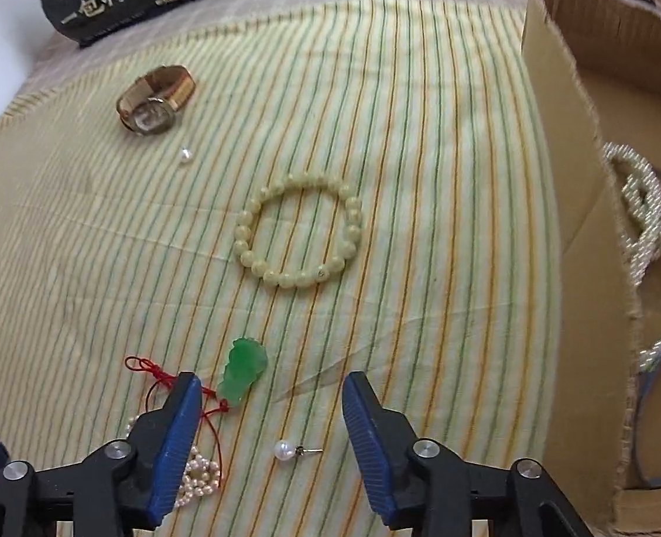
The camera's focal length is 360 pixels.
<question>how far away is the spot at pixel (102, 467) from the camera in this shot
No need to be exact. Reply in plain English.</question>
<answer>Looking through the camera, the spot at pixel (102, 467) is about 2 inches away.</answer>
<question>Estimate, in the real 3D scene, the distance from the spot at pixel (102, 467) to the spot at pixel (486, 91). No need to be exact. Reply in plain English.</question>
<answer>The distance of the spot at pixel (102, 467) from the spot at pixel (486, 91) is about 9 inches.</answer>
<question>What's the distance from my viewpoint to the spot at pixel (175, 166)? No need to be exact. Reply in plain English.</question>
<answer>Along the camera's viewing axis, the spot at pixel (175, 166) is 8 inches out.</answer>
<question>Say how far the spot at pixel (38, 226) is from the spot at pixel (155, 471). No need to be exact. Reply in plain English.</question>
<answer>Between the spot at pixel (38, 226) and the spot at pixel (155, 471), the distance is 10 inches.</answer>
